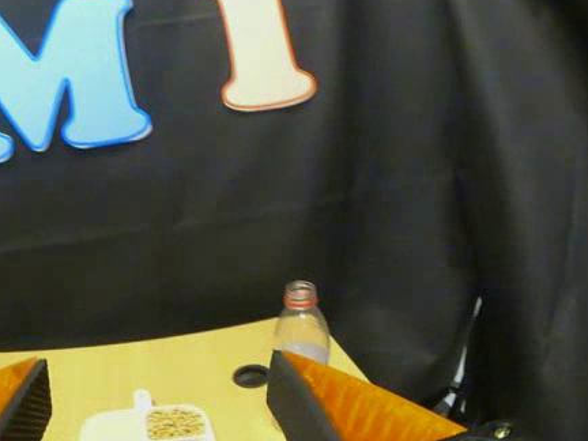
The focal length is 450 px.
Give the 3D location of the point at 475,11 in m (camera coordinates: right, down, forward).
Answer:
(0.381, -0.414, 0.691)

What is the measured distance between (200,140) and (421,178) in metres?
0.43

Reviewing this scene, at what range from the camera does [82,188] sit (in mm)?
631

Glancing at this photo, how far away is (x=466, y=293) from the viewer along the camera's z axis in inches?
35.39

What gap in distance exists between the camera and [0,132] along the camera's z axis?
0.56m

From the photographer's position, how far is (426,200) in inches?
32.85

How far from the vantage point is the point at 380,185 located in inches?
32.26

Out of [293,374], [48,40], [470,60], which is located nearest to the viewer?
[293,374]

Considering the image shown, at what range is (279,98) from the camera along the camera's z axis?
72.9cm

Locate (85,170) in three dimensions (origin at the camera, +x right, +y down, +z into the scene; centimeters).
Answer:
(-32.6, -8.7, 62.6)

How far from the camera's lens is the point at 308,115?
0.76 m

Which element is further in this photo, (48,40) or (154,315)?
(154,315)

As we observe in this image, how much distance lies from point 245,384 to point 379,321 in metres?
0.40

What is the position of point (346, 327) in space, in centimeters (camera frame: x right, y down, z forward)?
(11.9, 24.8, 88.5)

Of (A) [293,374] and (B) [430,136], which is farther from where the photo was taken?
(B) [430,136]

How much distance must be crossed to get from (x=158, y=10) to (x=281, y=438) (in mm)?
732

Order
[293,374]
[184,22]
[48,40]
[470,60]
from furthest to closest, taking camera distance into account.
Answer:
[470,60] → [184,22] → [48,40] → [293,374]

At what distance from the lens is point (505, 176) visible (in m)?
0.73

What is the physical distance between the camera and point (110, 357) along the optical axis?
61.3 centimetres

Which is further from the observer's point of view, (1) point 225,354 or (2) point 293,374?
(1) point 225,354

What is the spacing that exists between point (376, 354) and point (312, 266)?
0.29m

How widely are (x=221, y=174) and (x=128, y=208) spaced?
0.17 meters

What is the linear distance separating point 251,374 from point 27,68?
63.2 cm
